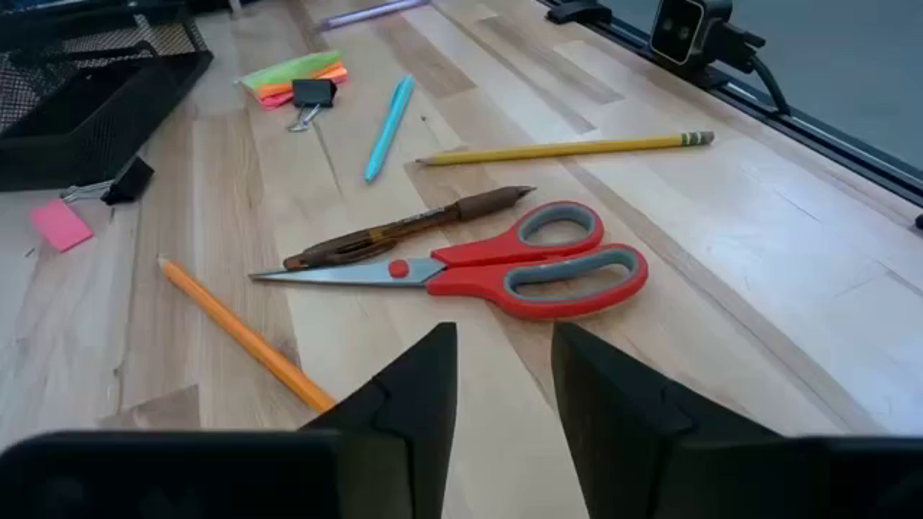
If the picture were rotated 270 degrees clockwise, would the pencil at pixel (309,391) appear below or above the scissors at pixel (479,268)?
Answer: below
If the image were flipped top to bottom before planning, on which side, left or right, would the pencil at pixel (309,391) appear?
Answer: left
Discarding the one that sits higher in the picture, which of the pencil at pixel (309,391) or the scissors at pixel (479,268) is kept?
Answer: the pencil
